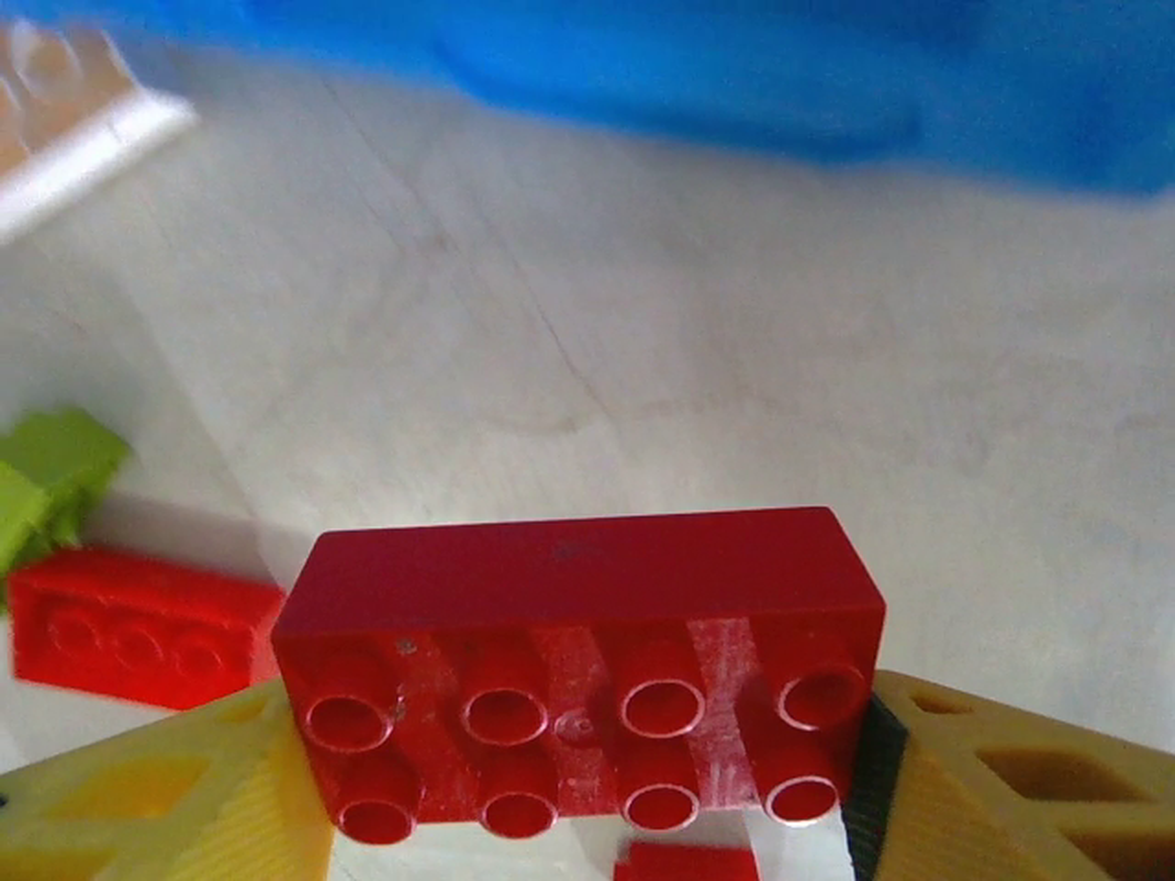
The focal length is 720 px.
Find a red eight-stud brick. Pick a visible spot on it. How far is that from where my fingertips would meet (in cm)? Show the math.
Where the fingertips would meet: at (590, 714), depth ≈ 9.3 cm
Red eight-stud brick: at (579, 645), depth ≈ 7.5 cm
Forward = object depth - fingertip depth = 7.5 - 9.3 = -1.8 cm
Right of the fingertips ≈ -0.1 cm
Down from the fingertips ≈ -1.4 cm
Distance = √(forward² + right² + down²) = √((-1.8)² + (-0.1)² + (-1.4)²) = 2.3 cm
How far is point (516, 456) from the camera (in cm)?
18.6
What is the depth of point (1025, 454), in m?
0.179
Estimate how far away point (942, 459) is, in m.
0.181
